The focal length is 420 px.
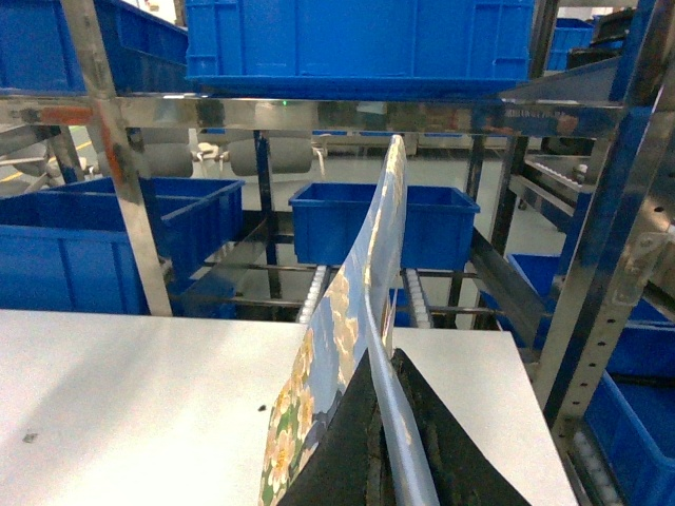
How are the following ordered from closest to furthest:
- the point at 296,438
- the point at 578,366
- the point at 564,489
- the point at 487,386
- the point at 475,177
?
the point at 296,438
the point at 564,489
the point at 487,386
the point at 578,366
the point at 475,177

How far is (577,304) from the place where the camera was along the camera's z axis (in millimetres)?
629

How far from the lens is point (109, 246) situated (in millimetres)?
728

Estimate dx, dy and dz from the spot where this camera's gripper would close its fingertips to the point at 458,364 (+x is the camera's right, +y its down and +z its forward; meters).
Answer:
(0.151, 0.124, 0.507)

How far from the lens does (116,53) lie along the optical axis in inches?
20.71

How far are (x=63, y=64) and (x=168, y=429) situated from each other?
0.70 m

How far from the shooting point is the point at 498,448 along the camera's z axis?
494 mm

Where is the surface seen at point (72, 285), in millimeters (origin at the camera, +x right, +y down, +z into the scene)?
(-500, 41, 766)

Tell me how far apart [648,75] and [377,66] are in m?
0.31

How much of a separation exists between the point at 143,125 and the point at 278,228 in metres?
0.85

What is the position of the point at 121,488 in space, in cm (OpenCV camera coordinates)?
(-24.3, 24.4, 45.4)

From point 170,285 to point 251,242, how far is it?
0.51 metres

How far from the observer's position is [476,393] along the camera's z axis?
1.848ft

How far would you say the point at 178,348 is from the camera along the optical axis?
638mm

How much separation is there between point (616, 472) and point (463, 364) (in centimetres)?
54.2

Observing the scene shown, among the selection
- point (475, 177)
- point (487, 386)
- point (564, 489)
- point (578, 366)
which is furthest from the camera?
point (475, 177)

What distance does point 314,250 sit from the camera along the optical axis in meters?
1.09

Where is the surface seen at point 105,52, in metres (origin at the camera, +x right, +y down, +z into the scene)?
(-0.290, -0.255, 0.506)

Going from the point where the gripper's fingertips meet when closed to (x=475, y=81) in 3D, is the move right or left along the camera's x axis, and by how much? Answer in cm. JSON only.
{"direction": "right", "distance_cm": 14.0}

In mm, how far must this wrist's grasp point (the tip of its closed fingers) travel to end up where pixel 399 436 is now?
30

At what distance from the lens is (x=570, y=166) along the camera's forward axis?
1311 millimetres

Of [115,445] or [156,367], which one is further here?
[156,367]

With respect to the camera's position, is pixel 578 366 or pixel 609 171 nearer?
pixel 609 171

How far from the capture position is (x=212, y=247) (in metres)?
1.13

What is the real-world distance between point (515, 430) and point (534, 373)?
22.0cm

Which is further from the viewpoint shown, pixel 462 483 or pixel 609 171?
pixel 609 171

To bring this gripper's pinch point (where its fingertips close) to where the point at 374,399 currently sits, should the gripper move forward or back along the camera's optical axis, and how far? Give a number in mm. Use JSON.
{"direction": "back", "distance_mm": 24}
